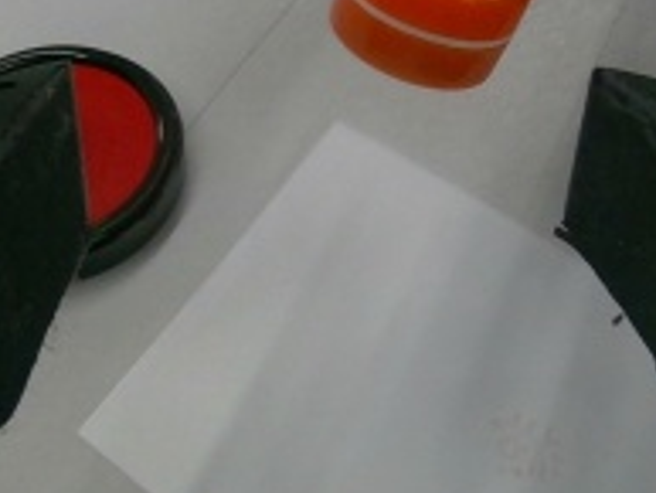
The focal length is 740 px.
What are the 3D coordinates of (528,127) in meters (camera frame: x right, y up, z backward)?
(0.057, 0.035, -0.214)

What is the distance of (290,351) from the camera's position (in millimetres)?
178

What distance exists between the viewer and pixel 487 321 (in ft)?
0.607

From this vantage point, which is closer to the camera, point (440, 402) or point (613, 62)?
point (440, 402)

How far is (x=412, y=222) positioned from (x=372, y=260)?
16mm

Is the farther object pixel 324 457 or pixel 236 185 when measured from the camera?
pixel 236 185

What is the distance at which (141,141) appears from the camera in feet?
0.615

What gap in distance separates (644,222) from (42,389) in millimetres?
134

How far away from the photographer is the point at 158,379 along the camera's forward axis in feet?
0.564

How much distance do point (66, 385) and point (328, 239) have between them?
0.073 m

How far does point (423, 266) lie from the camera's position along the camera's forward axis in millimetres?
191

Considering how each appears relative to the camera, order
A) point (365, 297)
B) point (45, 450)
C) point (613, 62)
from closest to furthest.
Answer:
point (45, 450), point (365, 297), point (613, 62)

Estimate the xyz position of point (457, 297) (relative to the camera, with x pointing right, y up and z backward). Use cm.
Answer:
(3.2, -1.2, -18.8)

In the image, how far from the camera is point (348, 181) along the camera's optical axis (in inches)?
7.92

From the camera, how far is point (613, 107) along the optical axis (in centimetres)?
9.9

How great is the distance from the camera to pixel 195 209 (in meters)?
0.194
